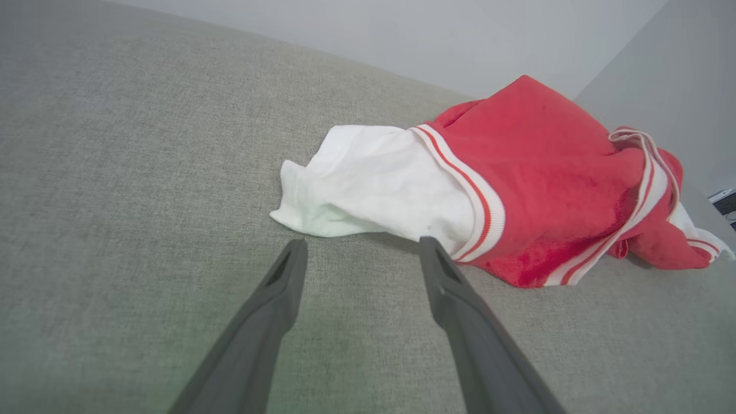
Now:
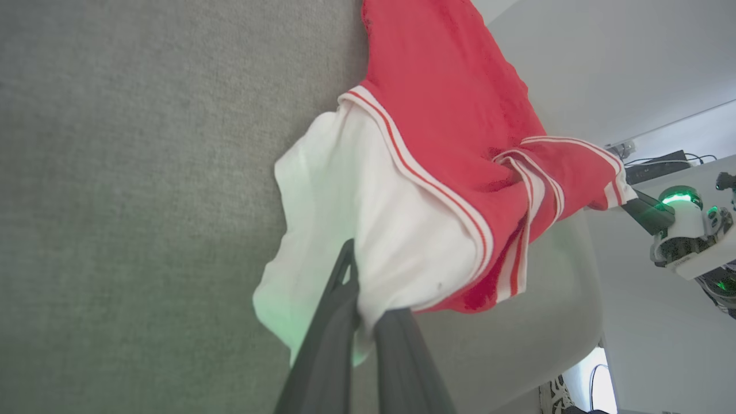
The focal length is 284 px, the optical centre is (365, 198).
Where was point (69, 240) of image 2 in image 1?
out of view
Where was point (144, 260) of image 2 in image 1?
out of view
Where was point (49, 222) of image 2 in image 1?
out of view
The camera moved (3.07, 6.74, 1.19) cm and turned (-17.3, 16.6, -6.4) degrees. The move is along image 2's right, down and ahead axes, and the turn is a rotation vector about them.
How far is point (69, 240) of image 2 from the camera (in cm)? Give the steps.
Same point in image 1: out of view, so can't triangulate
Depth ≈ 10.6 cm
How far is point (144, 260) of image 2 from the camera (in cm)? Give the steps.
Same point in image 1: out of view, so can't triangulate
Depth ≈ 11.9 cm
